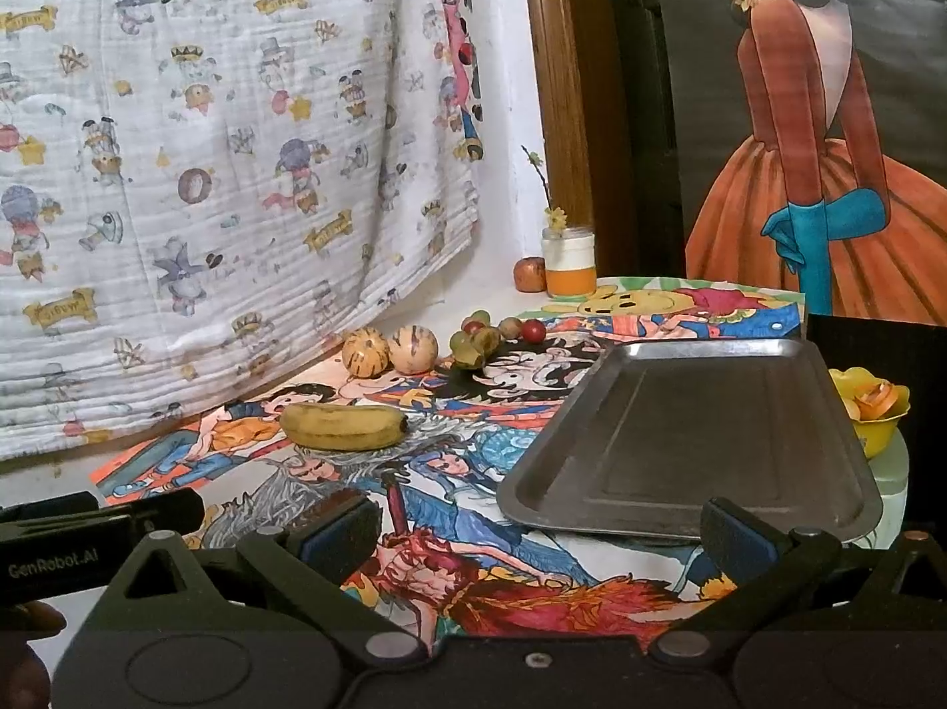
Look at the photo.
### Q: distance between the metal tray seen at (672,426) and the printed cloth seen at (238,140)? I need it in mm.
It comes to 472 millimetres.

### Can I get the width of the small banana seen at (316,426)? I need it in mm.
That'd be about 34 millimetres.

### I'd like the distance from the camera to the yellow bowl. I need it in mm.
The yellow bowl sits about 747 millimetres away.

